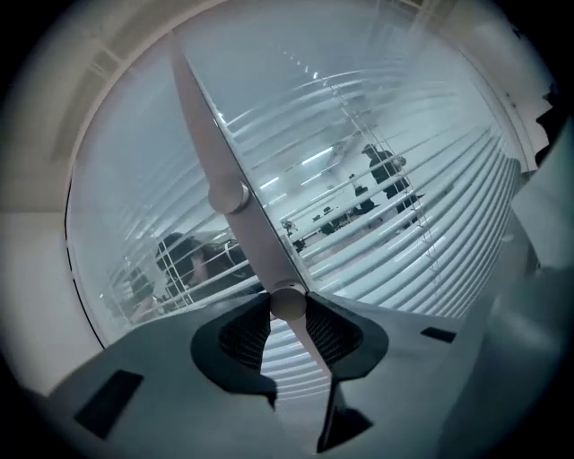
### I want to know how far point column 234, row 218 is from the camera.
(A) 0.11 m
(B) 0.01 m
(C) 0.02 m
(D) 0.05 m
(A)

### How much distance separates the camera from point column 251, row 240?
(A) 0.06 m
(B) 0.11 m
(B)

